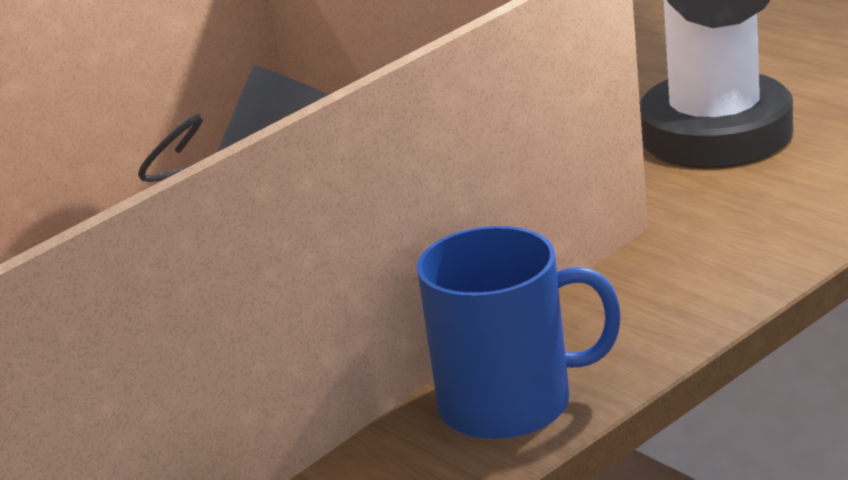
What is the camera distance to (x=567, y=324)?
3.600 feet

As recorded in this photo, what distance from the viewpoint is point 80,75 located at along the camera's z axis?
126.6cm

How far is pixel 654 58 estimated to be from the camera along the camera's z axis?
4.877 ft

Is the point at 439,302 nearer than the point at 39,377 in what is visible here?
No

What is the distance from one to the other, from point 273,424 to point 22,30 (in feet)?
1.420

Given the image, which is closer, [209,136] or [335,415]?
[335,415]

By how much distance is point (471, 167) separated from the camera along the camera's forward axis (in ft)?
3.391

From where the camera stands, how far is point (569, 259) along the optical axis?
44.82 inches

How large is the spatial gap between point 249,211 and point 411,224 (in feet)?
0.453

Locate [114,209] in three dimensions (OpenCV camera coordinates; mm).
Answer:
(-163, -16, 838)

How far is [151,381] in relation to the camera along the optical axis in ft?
2.883

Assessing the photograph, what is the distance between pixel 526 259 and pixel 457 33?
0.149m

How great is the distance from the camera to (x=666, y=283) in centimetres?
112.8

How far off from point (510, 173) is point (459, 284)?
90 mm

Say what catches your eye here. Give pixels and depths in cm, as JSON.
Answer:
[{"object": "mug", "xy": [503, 331], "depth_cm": 95.3}]

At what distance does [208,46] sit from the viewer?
135.4cm

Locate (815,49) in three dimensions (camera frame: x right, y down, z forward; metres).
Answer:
(0.358, -0.174, 1.457)

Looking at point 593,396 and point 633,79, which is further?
point 633,79
